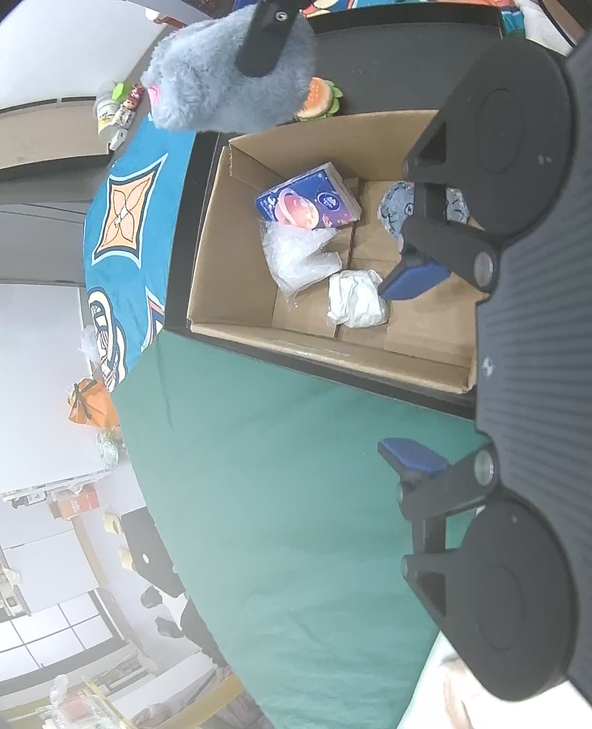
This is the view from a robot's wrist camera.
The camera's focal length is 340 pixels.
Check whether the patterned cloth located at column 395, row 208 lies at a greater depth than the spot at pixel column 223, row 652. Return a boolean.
False
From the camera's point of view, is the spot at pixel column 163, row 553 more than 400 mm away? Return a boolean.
True
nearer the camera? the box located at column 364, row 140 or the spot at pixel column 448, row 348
The box located at column 364, row 140.
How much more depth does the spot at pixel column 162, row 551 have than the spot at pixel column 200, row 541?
457 mm.
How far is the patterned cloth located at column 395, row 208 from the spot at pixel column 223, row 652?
681 mm.
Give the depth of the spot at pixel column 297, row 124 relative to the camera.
176 mm.
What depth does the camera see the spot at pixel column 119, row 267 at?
472 mm.
